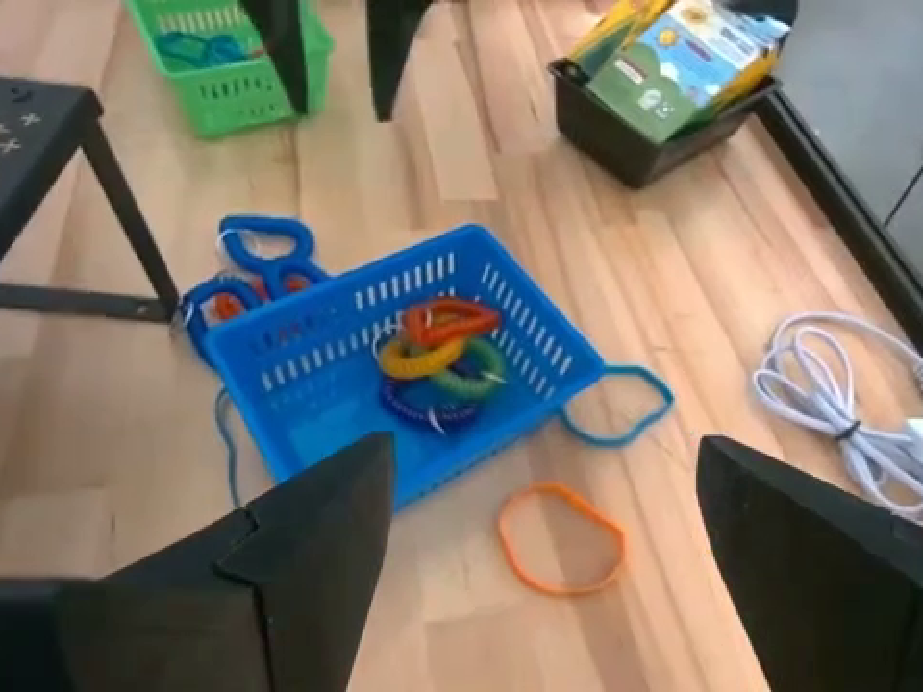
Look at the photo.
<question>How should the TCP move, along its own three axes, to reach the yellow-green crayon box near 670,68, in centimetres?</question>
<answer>The gripper should go 10.4 centimetres right, 8.6 centimetres up and 36.9 centimetres forward.</answer>
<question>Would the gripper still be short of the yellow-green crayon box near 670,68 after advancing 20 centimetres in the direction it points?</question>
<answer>Yes.</answer>
